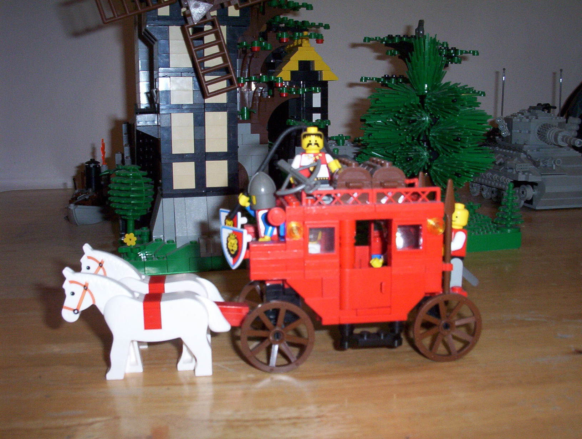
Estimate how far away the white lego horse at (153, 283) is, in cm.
32.0
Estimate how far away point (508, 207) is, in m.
0.54
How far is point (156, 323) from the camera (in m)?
0.28
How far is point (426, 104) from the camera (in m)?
0.50
